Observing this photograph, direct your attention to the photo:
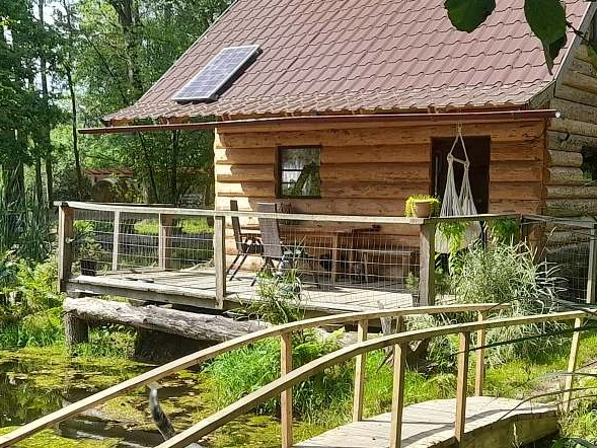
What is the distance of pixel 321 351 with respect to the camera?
8.37 meters

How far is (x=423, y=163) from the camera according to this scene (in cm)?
1110

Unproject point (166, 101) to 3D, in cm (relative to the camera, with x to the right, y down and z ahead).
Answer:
(-221, -204, 1257)

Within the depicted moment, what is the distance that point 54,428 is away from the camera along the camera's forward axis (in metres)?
8.20

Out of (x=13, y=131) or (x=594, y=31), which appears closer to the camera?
(x=594, y=31)

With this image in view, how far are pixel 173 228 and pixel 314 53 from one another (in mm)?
5953

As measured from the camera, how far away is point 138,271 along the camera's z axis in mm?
11860

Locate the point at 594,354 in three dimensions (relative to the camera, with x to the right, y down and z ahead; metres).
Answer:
(3.42, 1.51, 8.90)

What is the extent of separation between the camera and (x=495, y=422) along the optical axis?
4756 millimetres

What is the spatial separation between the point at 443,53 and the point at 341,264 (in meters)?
3.48

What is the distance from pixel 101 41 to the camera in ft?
87.0

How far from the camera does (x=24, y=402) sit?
346 inches

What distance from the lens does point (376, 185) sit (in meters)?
11.5

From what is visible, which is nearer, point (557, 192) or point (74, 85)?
point (557, 192)

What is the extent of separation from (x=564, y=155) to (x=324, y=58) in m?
4.05

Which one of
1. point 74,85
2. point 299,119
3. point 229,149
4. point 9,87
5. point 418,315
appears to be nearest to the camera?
point 418,315

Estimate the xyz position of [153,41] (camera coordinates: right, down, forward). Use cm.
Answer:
(-458, -576, 2370)

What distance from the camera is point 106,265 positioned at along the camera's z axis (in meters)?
14.1

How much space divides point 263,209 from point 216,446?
538 cm

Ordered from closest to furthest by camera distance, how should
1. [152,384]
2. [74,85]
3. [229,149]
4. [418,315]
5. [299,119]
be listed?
[152,384], [418,315], [299,119], [229,149], [74,85]

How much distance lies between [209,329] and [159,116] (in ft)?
13.5

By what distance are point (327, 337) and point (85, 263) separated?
15.8 feet

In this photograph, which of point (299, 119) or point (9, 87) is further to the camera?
point (9, 87)
